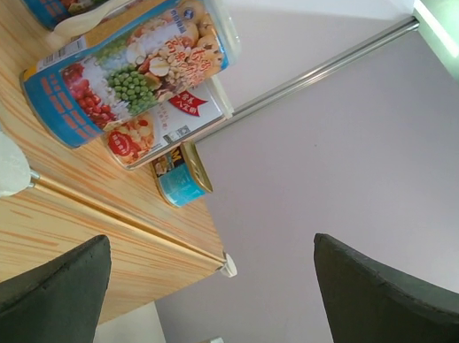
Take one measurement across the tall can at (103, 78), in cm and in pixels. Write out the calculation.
Physical span ≈ 14.2 cm
Edges: (37, 115), (226, 11)
Span in pixels = √((226 − 37)² + (115 − 11)²) = 216 px
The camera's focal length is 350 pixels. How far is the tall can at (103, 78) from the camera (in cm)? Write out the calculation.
Depth = focal length × physical span ÷ span in pixels = 350 × 14.2 ÷ 216 = 23.0 cm
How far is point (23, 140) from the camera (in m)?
0.202
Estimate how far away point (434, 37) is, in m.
1.351
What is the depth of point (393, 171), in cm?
86.8
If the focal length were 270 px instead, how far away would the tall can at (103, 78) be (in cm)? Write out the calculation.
Depth = focal length × physical span ÷ span in pixels = 270 × 14.2 ÷ 216 = 17.8 cm
